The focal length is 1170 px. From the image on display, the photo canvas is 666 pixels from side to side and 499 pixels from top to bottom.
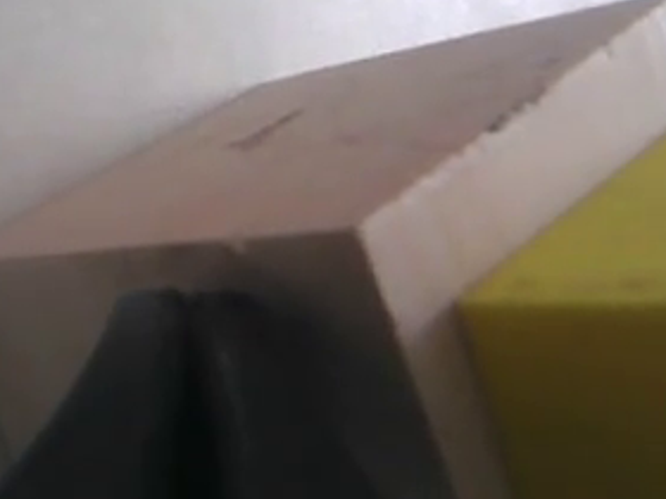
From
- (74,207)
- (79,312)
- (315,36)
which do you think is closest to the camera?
(79,312)

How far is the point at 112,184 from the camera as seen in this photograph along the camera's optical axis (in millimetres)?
173

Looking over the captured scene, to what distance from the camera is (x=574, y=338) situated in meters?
0.110

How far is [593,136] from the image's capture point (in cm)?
13.9

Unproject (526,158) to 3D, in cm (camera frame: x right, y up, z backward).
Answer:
(2.0, 1.0, -12.8)

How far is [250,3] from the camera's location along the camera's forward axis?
21.8cm

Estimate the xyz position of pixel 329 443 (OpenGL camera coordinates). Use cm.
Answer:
(0.0, -1.4, -9.1)

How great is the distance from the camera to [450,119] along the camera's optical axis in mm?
134

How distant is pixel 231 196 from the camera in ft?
0.444

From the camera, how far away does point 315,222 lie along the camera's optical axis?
114 mm

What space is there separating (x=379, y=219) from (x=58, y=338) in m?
0.056

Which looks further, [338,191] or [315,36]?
[315,36]

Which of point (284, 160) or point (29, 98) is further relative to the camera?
point (29, 98)

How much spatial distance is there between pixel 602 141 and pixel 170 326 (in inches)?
2.37

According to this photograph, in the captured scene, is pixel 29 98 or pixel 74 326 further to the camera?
pixel 29 98

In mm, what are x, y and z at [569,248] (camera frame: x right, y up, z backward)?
(23, 0, -122)

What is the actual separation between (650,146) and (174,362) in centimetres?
7.3

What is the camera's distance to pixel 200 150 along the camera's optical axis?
6.73 inches

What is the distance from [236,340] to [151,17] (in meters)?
0.108

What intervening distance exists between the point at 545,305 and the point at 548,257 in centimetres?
1.2

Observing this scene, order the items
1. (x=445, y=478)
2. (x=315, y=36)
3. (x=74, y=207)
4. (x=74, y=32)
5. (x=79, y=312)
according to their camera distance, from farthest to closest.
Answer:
(x=315, y=36) > (x=74, y=32) > (x=74, y=207) > (x=79, y=312) > (x=445, y=478)

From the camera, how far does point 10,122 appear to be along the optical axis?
17.6 centimetres
